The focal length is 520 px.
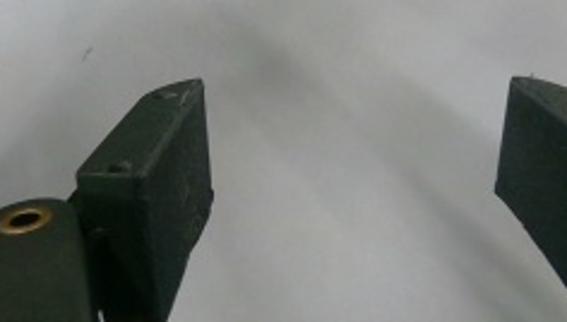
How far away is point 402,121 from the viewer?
0.579ft

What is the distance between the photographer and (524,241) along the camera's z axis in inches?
5.50

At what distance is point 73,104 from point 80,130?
0.073ft

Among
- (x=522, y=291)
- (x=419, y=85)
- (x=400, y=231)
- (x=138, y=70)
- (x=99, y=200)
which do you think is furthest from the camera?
(x=138, y=70)

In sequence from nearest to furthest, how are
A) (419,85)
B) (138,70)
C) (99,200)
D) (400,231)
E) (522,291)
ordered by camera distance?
(99,200) → (522,291) → (400,231) → (419,85) → (138,70)

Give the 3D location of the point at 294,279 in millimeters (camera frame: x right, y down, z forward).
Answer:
(4, 37, 165)

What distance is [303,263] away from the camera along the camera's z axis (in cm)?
16.7

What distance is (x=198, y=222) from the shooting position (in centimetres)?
10.0

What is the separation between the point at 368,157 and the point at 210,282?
0.221 feet

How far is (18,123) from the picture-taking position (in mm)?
281

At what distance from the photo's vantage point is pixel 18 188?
0.829 ft

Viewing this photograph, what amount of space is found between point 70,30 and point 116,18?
35mm

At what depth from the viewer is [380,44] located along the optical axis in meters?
0.198

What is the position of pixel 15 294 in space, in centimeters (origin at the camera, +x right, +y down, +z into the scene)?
(-3.0, 1.5, 6.1)

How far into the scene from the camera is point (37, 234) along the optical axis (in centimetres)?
7.1

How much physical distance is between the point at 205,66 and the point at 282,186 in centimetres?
8.2

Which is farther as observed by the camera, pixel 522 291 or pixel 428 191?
pixel 428 191

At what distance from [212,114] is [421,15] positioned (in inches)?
3.67

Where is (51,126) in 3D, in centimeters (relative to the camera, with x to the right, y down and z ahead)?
(-11.5, -1.8, 26.6)

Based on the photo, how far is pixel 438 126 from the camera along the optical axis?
0.555 ft

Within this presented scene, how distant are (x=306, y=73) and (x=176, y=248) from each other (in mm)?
133

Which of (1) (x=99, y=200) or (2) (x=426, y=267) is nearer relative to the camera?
(1) (x=99, y=200)
